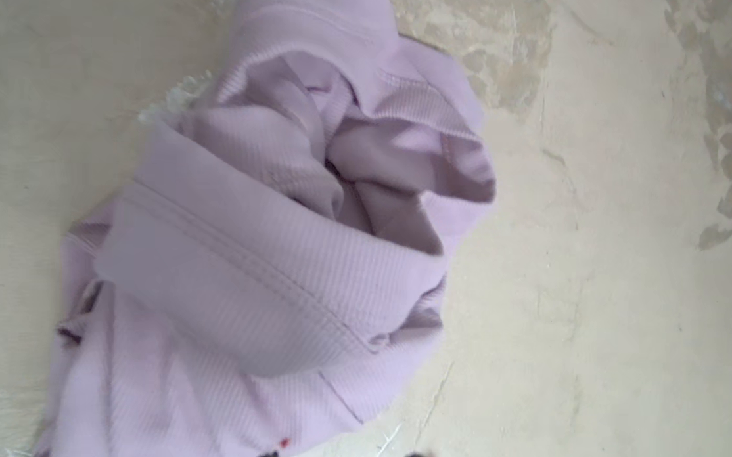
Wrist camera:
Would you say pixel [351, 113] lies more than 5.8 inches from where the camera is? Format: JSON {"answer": true}
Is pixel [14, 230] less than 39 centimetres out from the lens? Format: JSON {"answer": true}
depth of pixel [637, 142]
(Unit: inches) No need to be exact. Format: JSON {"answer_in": 11}
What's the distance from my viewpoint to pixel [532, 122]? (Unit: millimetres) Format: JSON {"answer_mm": 263}
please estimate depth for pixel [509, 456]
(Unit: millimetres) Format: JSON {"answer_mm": 251}
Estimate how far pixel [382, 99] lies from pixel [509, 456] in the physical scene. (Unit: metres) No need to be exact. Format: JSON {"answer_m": 0.20}
